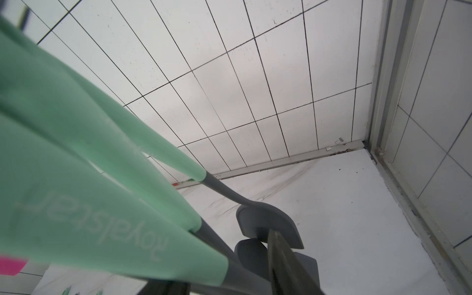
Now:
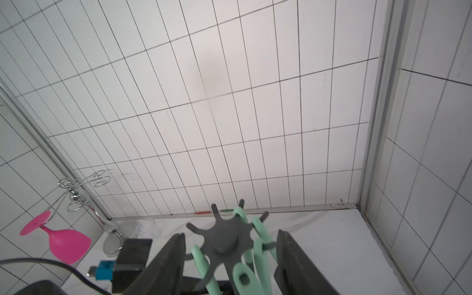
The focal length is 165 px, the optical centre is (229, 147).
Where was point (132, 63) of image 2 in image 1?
out of view
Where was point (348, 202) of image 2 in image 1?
[352, 139]
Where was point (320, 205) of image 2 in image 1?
[311, 151]
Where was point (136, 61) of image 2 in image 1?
out of view
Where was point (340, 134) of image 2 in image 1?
[326, 21]
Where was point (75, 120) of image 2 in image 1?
out of view
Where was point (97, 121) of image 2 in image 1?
out of view
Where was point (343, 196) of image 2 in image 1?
[344, 133]
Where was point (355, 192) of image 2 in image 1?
[362, 123]
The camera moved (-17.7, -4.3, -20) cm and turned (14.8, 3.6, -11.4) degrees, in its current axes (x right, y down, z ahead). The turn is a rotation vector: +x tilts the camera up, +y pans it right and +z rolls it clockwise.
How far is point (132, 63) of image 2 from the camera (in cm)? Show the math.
In image 1: out of view, so can't triangulate
Depth by eye ≈ 49.1 cm
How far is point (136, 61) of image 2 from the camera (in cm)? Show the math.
In image 1: out of view, so can't triangulate
Depth by eye ≈ 48.6 cm
